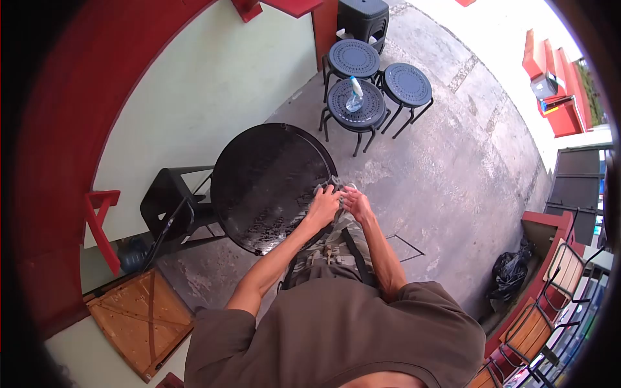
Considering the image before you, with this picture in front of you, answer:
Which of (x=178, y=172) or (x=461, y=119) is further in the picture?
(x=461, y=119)

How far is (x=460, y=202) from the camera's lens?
132.4cm

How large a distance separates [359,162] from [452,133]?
2.945 ft

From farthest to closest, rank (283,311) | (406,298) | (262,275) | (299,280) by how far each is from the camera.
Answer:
(299,280) > (262,275) > (406,298) > (283,311)

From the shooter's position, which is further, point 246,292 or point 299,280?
point 299,280

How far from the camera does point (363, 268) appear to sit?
0.512m

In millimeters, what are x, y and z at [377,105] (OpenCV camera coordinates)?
(312, -482, 879)

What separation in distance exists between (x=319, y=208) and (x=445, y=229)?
1.324 metres

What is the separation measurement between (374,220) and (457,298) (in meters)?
1.550

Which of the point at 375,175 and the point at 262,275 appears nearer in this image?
the point at 262,275

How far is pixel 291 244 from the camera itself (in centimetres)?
45.9

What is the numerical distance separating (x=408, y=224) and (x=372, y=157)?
0.556m

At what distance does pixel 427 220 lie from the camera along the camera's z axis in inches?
53.17

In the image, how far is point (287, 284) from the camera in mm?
516

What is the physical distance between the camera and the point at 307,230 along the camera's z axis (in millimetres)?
499

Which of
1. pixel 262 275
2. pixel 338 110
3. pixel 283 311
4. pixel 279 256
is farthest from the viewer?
pixel 338 110

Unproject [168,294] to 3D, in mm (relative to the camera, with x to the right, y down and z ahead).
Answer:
(-1496, 948, 1449)

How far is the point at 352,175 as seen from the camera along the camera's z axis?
1.381 m

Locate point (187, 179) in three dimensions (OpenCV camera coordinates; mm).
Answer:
(-869, -151, 1154)

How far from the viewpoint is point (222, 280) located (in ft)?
4.869

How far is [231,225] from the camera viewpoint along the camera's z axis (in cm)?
67.7

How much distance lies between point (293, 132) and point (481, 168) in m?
1.670

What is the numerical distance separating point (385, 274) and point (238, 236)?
50.6 cm
